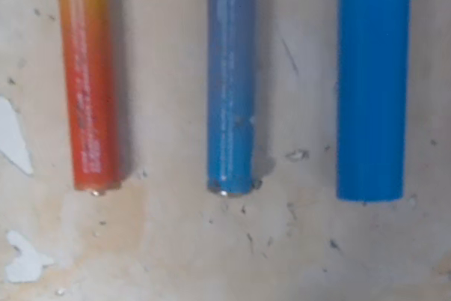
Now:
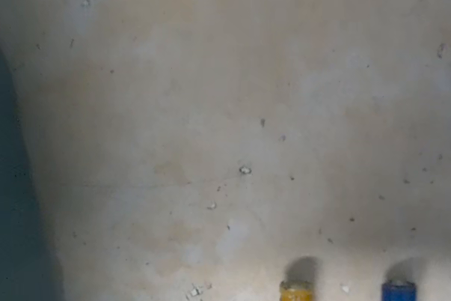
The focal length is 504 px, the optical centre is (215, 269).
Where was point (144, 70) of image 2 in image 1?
out of view
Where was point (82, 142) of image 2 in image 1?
out of view
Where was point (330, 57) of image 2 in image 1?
out of view
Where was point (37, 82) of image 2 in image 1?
out of view
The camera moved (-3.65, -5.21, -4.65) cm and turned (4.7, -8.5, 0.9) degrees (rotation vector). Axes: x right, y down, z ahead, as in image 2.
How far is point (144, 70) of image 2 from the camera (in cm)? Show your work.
In image 1: out of view, so can't triangulate
Depth by eye ≈ 15.8 cm
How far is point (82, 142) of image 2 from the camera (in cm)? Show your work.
In image 1: out of view, so can't triangulate
Depth by eye ≈ 16.5 cm
